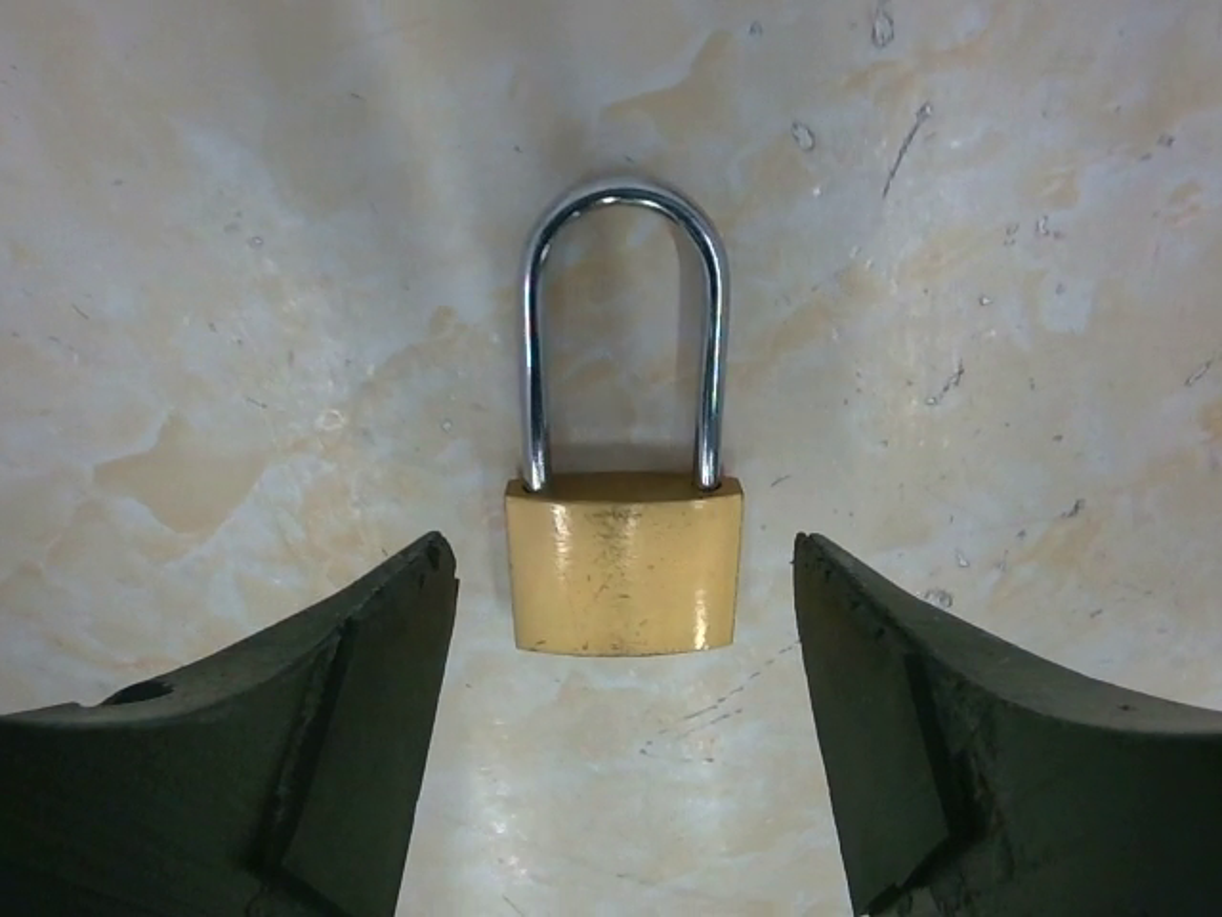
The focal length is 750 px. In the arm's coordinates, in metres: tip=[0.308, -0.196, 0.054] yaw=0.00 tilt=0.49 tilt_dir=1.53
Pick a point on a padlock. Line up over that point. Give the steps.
Padlock: at (621, 554)
Spot straight below the gripper: (624, 504)
Gap right in the picture ~ -0.001 m
Gap up in the picture ~ -0.012 m
Picture right, in the arm's axes = (cos(yaw), sin(yaw)) = (cos(0.00), sin(0.00)) = (1.000, 0.000)
Picture up, in the arm's axes = (-sin(yaw), cos(yaw)) = (0.000, 1.000)
Move = gap right * picture right + gap up * picture up = -0.001 * (1.000, 0.000) + (-0.012) * (0.000, 1.000) = (-0.001, -0.012) m
Target = tip + move = (0.308, -0.196) + (-0.001, -0.012) = (0.307, -0.208) m
Distance to move = sqrt((-0.001)**2 + (-0.012)**2) = 0.012 m
Lined up before the move (within 0.02 m)? 0.012 < 0.02, so yes
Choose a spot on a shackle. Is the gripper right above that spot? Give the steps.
Shackle: at (604, 191)
Spot straight below the gripper: (624, 504)
Gap right in the picture ~ -0.003 m
Gap up in the picture ~ 0.068 m
Picture right, in the arm's axes = (cos(yaw), sin(yaw)) = (cos(0.00), sin(0.00)) = (1.000, 0.000)
Picture up, in the arm's axes = (-sin(yaw), cos(yaw)) = (0.000, 1.000)
Move = gap right * picture right + gap up * picture up = -0.003 * (1.000, 0.000) + 0.068 * (0.000, 1.000) = (-0.003, 0.068) m
Target = tip + move = (0.308, -0.196) + (-0.003, 0.068) = (0.305, -0.128) m
Distance to move = sqrt((-0.003)**2 + 0.068**2) = 0.068 m
Lined up (within 0.02 m)? 0.068 >= 0.02, so no
